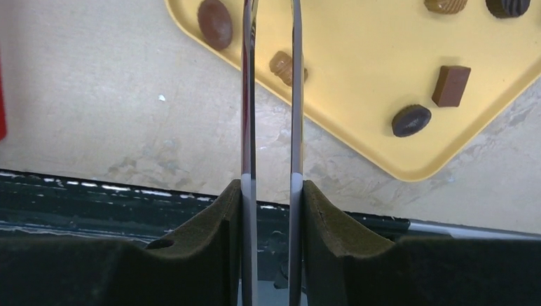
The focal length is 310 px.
(1) For pixel 151,106 and pixel 104,8, whose distance to the camera is larger?
Solution: Pixel 151,106
(2) How much distance separates the camera from pixel 303,26?
Solution: 24.7 cm
(3) Work out how far pixel 223,159 is from the camera's viewpoint.
Solution: 30.1 cm
(4) Pixel 490,14: more than 10 cm from the lens or not?
Solution: Yes
(5) If I drew a straight line from pixel 490,14 to pixel 151,106, how long would it be?
Solution: 30.2 cm
(6) Please report the distance between the lens and pixel 325,221.
Solution: 9.2 cm
(7) Tell me the distance between the camera and pixel 347,120.
Solution: 29.0 cm
(8) Estimate how far pixel 303,26 lies from pixel 325,221 in the physical scene.
Solution: 19.8 cm
